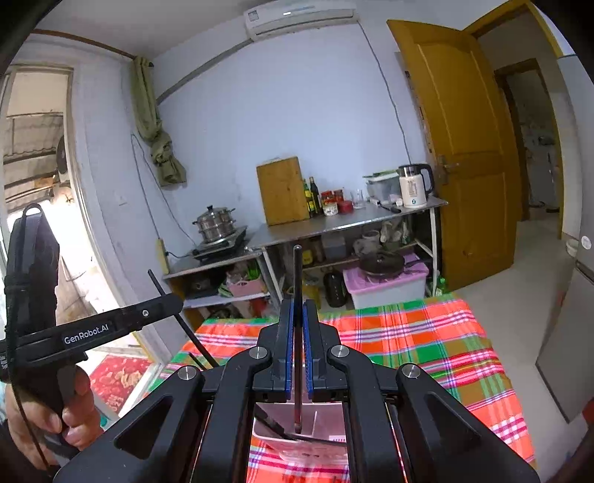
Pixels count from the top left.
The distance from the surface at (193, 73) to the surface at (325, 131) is 1.2 m.
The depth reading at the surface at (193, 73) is 1.3 m.
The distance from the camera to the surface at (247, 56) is 1.3 m.
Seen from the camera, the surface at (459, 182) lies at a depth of 1.1 m.
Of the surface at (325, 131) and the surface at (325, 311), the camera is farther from the surface at (325, 311).
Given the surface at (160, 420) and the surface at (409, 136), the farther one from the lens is the surface at (409, 136).
